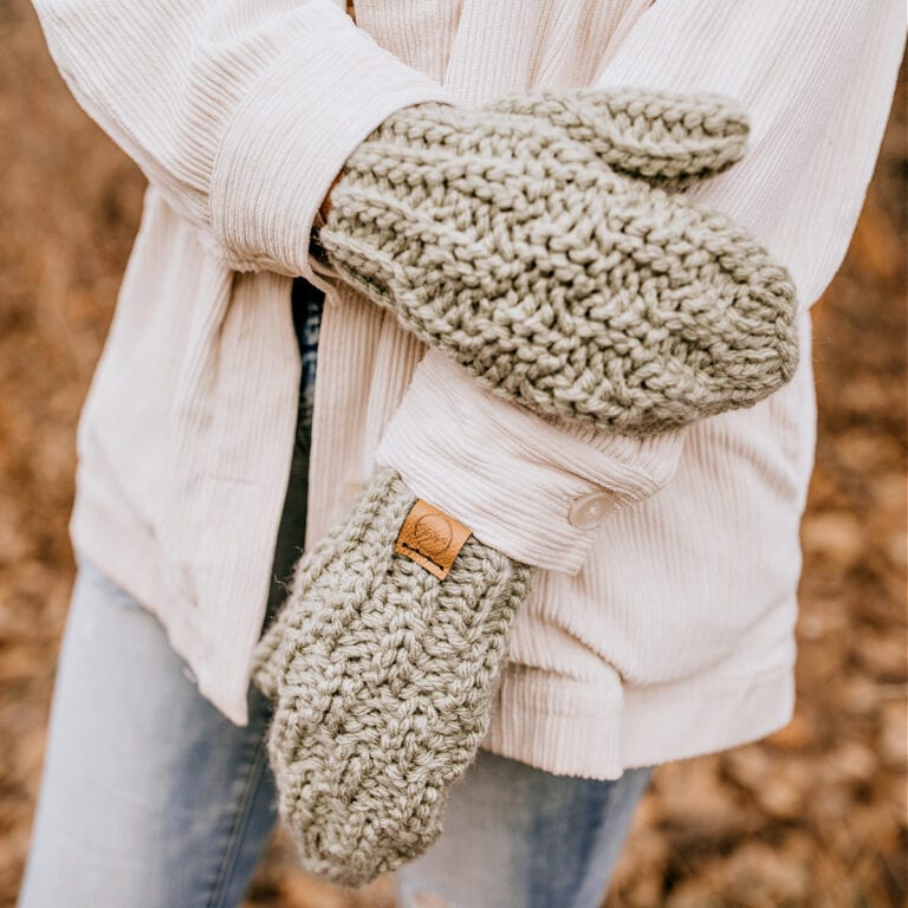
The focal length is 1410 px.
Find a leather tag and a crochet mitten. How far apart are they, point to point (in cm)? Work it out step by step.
Leather tag: pixel (430, 538), depth ≈ 68.1 cm
Crochet mitten: pixel (569, 252), depth ≈ 63.4 cm
Offset in the image plane ≈ 14.5 cm
Depth offset = 68.1 − 63.4 = 4.7 cm
Total distance = √(offset in the image plane² + depth offset²) = √(14.5² + 4.7²) = 15.2 cm
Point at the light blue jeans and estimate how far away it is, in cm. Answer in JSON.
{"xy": [218, 795], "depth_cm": 90.4}
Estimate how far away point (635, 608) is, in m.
0.770
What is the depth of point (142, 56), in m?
0.707
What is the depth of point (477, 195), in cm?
64.5
